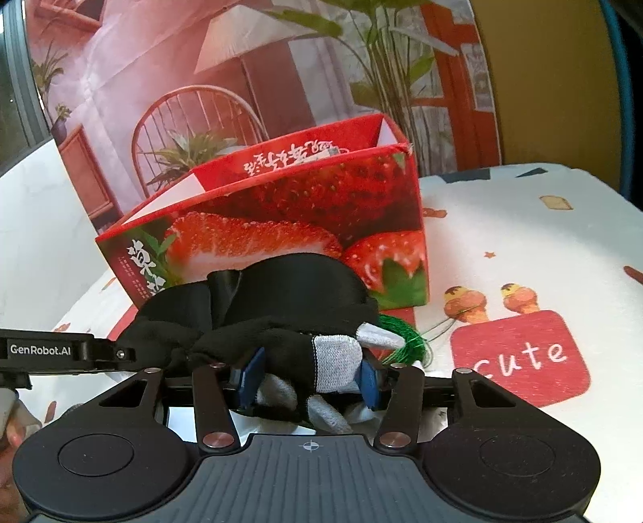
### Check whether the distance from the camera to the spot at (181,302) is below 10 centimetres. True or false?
false

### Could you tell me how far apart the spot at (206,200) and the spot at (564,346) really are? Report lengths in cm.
28.3 centimetres

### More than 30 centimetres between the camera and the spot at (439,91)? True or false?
true

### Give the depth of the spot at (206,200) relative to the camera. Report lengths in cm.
21.0 centimetres

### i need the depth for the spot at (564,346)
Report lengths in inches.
5.9 inches

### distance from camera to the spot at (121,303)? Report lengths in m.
0.422 metres

